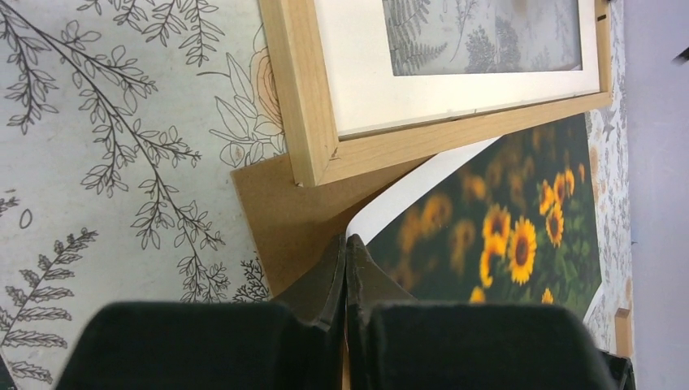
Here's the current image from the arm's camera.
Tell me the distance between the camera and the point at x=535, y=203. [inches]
12.3 inches.
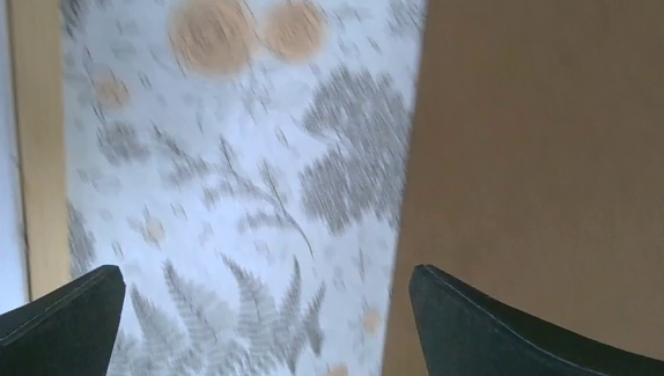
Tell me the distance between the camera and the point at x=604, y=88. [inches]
8.4 inches.
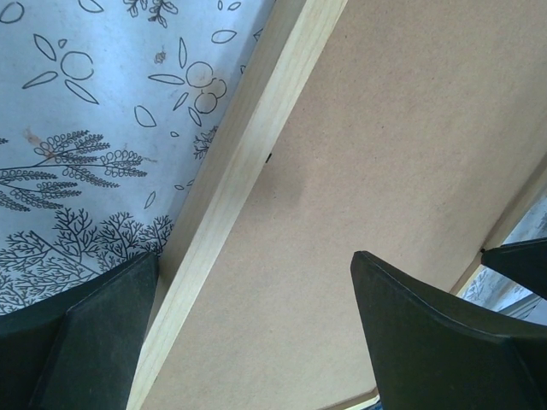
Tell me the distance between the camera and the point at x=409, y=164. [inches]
8.3 inches.
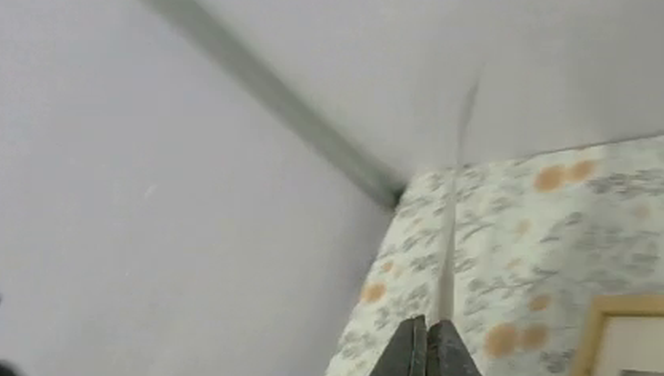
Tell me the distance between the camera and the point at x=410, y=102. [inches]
32.1 inches.
